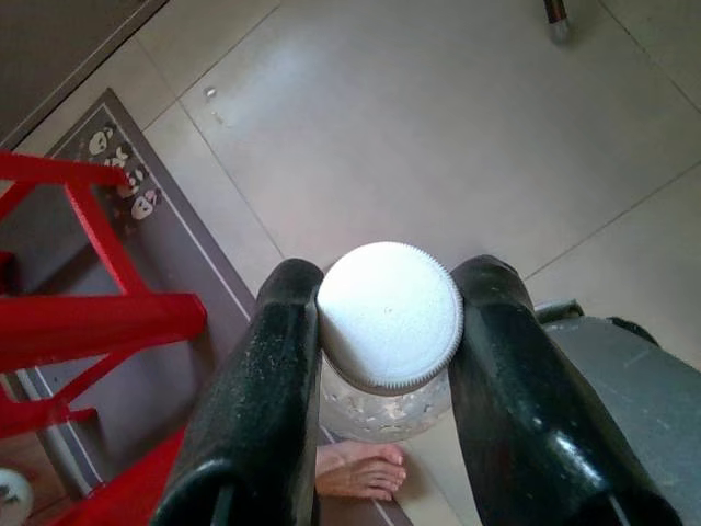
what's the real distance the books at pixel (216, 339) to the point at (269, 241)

Not visible

Point to a white-capped jar, then give the depth in cm.

(388, 317), 8.0 centimeters

